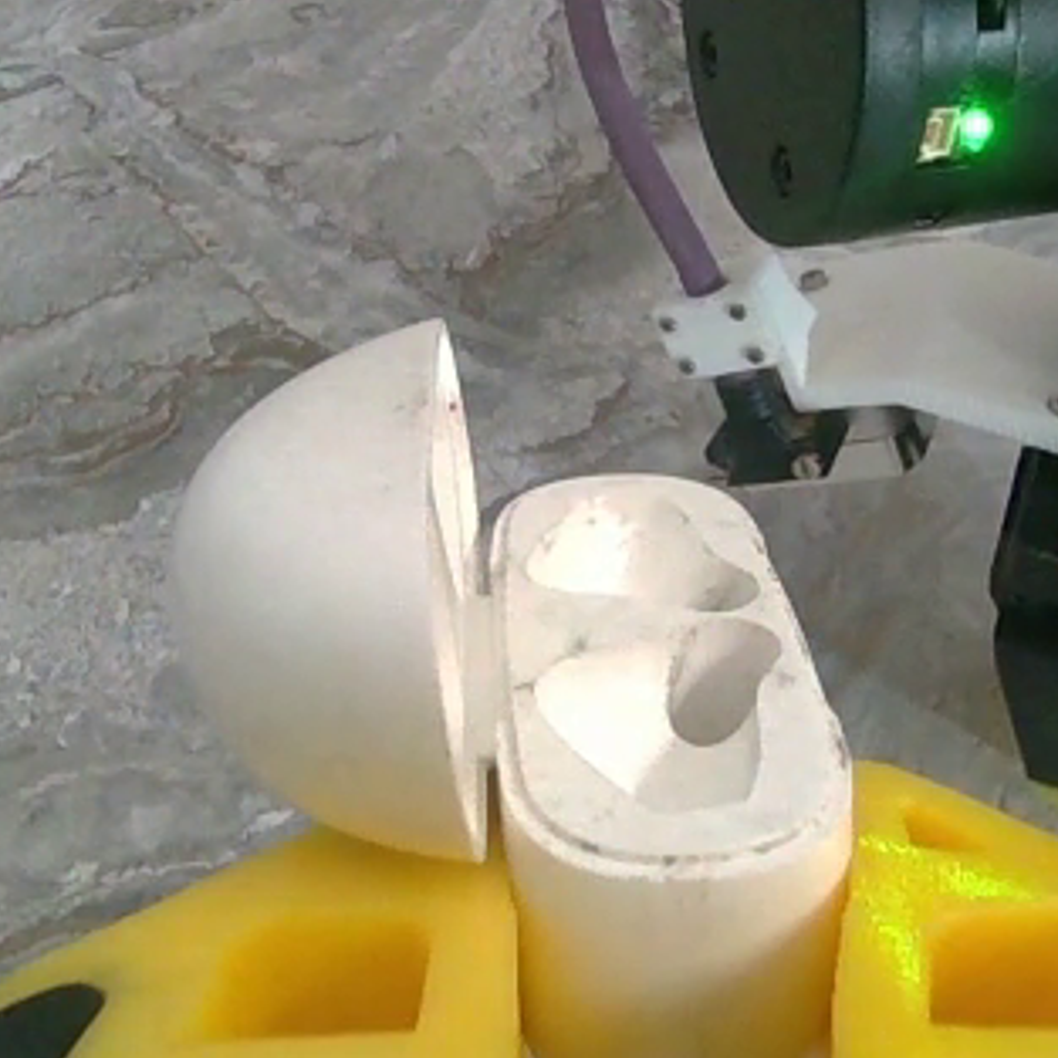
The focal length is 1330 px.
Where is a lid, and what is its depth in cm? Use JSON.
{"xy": [339, 599], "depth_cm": 6.6}
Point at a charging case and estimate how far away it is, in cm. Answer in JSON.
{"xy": [667, 812], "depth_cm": 7.0}
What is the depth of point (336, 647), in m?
0.066
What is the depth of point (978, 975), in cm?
6.9
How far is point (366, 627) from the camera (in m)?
0.066
